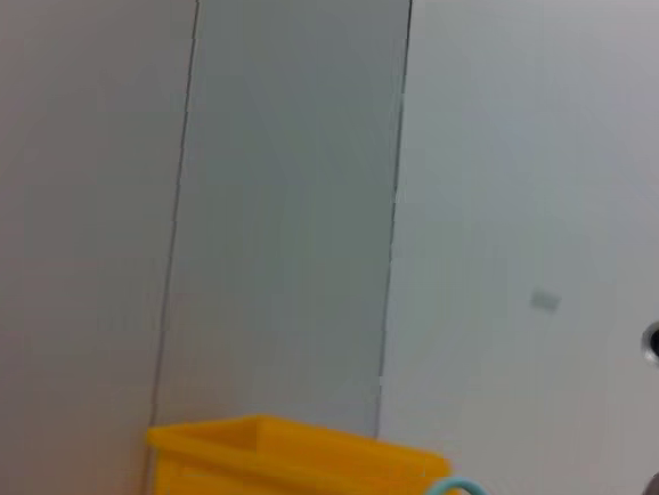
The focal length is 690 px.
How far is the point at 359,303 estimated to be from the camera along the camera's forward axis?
0.86 meters

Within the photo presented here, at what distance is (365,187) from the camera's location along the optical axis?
2.833 ft

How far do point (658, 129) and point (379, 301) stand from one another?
38.2 centimetres

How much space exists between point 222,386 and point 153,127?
24.4 cm

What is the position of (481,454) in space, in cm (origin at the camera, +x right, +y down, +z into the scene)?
(18.0, 24.6, 83.9)

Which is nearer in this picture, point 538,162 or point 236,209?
point 236,209

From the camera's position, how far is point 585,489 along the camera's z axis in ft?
2.56

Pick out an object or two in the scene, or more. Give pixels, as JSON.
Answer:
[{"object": "yellow can", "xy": [293, 462]}]

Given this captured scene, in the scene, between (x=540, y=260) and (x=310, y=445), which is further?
(x=540, y=260)

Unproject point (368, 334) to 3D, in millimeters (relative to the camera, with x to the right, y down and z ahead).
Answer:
(50, 111, 885)

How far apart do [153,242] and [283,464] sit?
209 millimetres

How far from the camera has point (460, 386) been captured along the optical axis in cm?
86.2

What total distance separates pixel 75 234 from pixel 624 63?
64.8cm

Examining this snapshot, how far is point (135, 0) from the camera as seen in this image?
1.758 ft

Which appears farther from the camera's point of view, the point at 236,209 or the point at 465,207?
the point at 465,207

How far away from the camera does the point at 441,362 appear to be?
0.88 meters

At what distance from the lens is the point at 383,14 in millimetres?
883

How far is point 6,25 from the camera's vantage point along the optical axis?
17.53 inches
